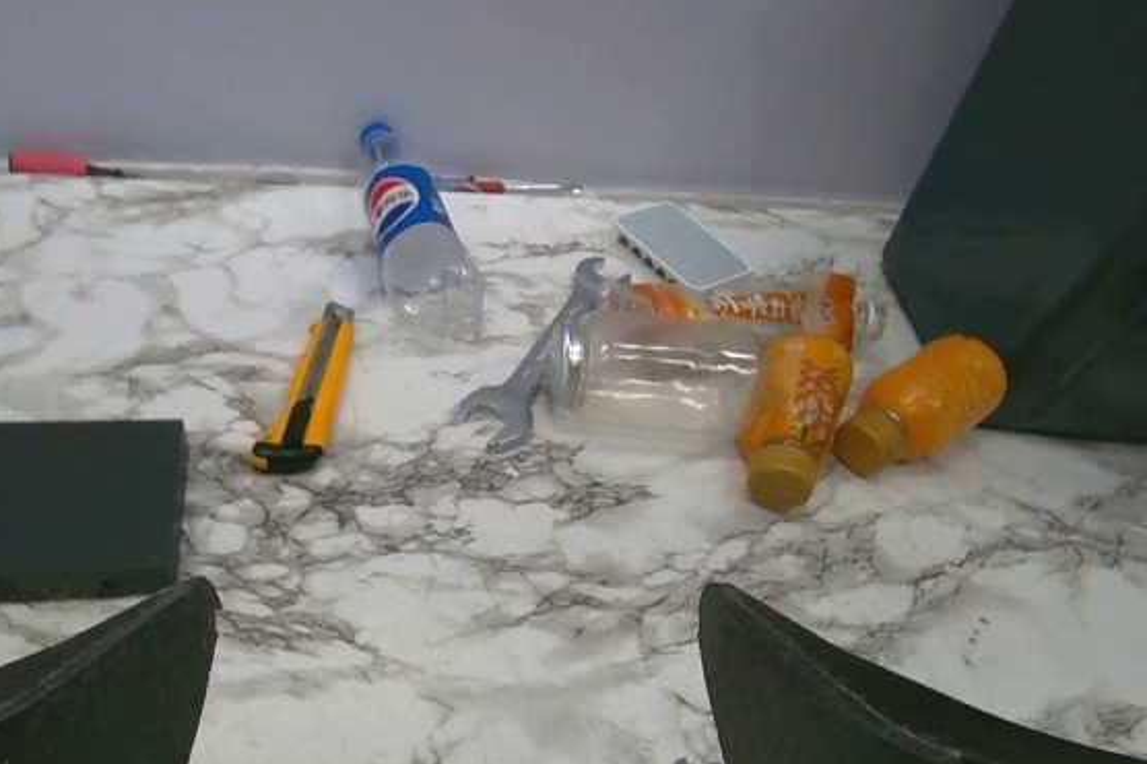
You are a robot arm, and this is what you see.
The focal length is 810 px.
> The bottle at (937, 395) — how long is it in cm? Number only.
12.5
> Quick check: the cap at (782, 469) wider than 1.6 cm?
yes
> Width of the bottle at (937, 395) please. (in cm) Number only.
6.1
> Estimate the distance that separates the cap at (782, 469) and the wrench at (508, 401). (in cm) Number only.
17.5
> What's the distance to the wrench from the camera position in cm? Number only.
52.6
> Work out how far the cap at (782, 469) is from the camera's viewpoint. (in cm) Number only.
47.9
